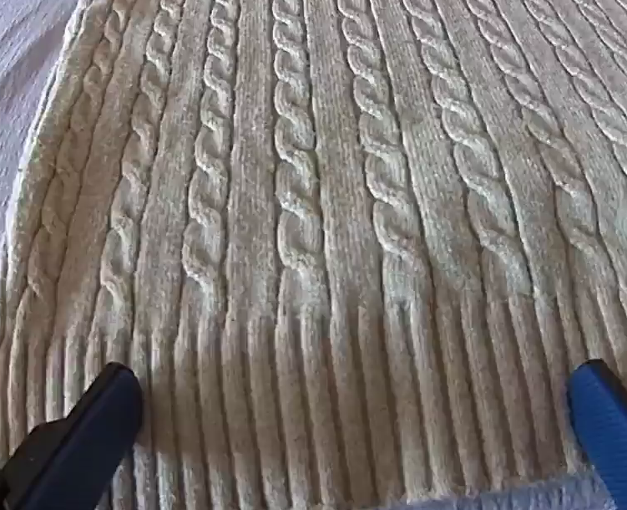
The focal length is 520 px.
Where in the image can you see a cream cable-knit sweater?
(361, 118)

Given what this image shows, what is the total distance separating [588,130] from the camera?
14.1 centimetres

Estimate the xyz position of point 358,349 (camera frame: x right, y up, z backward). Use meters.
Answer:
(0.010, -0.021, -0.115)

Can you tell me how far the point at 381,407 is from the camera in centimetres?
10.6

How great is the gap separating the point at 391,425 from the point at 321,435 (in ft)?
0.049

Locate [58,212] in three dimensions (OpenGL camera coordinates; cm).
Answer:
(-7.6, 1.2, -13.8)

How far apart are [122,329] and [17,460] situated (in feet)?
0.160

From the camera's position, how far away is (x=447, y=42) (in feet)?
0.557

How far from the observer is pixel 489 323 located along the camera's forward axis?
0.374 ft

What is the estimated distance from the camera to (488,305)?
0.116 metres

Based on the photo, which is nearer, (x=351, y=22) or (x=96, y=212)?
(x=96, y=212)

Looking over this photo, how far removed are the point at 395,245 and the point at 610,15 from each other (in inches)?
6.27

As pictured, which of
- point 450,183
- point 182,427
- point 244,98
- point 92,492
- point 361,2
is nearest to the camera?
point 92,492

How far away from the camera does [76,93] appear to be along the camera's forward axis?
0.532ft

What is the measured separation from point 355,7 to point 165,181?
10.4 centimetres

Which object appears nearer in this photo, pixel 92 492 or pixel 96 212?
pixel 92 492

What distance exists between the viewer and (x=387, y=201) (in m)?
0.134

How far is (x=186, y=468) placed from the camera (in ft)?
0.334
